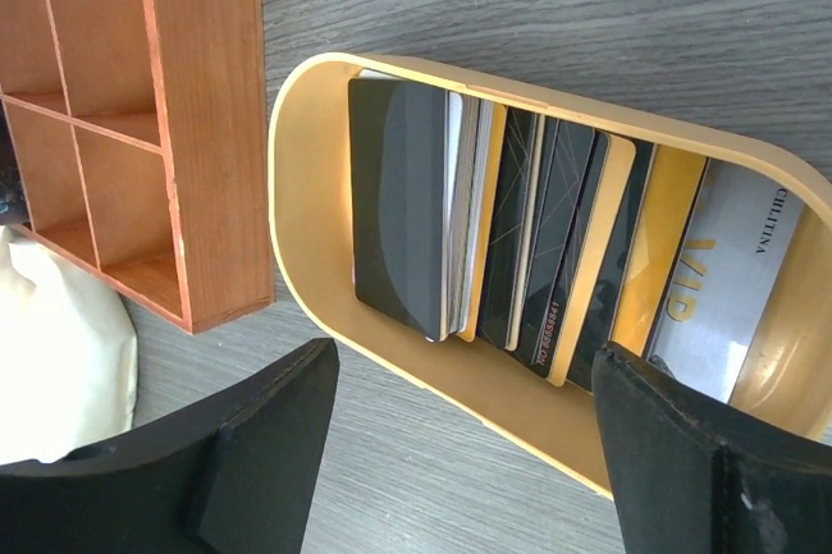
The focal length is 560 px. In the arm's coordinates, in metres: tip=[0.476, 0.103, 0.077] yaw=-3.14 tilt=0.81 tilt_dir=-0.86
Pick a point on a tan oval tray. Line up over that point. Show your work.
Tan oval tray: pixel (808, 348)
Where the gripper would land: (536, 308)
Gap right in the picture ~ 0.078 m
Gap up in the picture ~ 0.002 m
Picture right, in the arm's axes = (cos(yaw), sin(yaw)) = (cos(-3.14), sin(-3.14)) = (-1.000, -0.002)
Picture up, in the arm's axes = (-sin(yaw), cos(yaw)) = (0.002, -1.000)
Move = gap right * picture right + gap up * picture up = 0.078 * (-1.000, -0.002) + 0.002 * (0.002, -1.000) = (-0.078, -0.002) m
Goal = tip + move = (0.476, 0.103) + (-0.078, -0.002) = (0.398, 0.101) m
Length of the move = sqrt((-0.078)**2 + (-0.002)**2) = 0.078 m
Lined up already (within 0.02 m)? 0.078 >= 0.02, so no
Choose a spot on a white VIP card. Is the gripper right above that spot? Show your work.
White VIP card: pixel (748, 210)
Where the gripper would land: (536, 308)
Gap right in the picture ~ 0.059 m
Gap up in the picture ~ 0.037 m
Picture right, in the arm's axes = (cos(yaw), sin(yaw)) = (cos(-3.14), sin(-3.14)) = (-1.000, -0.002)
Picture up, in the arm's axes = (-sin(yaw), cos(yaw)) = (0.002, -1.000)
Move = gap right * picture right + gap up * picture up = 0.059 * (-1.000, -0.002) + 0.037 * (0.002, -1.000) = (-0.059, -0.037) m
Goal = tip + move = (0.476, 0.103) + (-0.059, -0.037) = (0.417, 0.066) m
Length of the move = sqrt((-0.059)**2 + (-0.037)**2) = 0.070 m
Lined up (within 0.02 m)? 0.070 >= 0.02, so no
